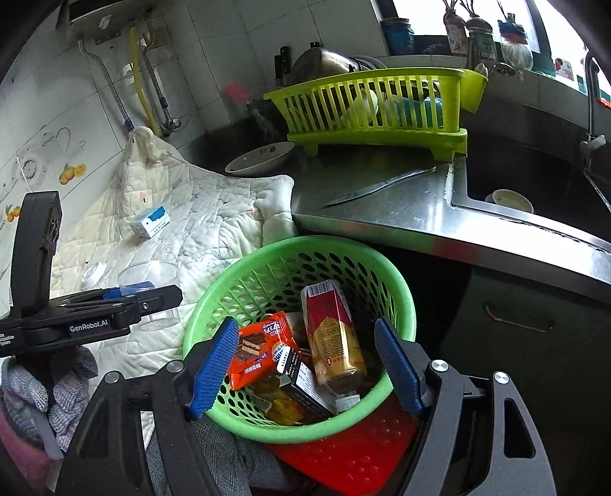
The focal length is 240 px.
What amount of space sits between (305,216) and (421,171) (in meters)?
0.21

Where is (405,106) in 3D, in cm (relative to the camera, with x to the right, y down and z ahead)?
(17.6, -26.8, 31.9)

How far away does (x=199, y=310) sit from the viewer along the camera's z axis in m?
0.29

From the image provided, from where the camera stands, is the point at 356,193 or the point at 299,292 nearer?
the point at 356,193

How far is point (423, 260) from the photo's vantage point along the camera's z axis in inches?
10.89

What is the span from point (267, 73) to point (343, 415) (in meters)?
1.00

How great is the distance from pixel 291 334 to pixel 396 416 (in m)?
0.25

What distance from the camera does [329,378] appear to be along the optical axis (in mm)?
252

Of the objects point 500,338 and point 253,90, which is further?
point 253,90

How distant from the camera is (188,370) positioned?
0.07 m

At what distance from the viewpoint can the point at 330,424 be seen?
15.4 centimetres

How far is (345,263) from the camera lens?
32.8cm

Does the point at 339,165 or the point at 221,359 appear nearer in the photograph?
the point at 221,359

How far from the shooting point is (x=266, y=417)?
26.1 cm

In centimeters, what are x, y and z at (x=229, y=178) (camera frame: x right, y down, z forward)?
(-17.4, -18.8, 50.2)

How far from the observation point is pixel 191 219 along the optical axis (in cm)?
41.8

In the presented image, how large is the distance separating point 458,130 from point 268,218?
36.8 centimetres
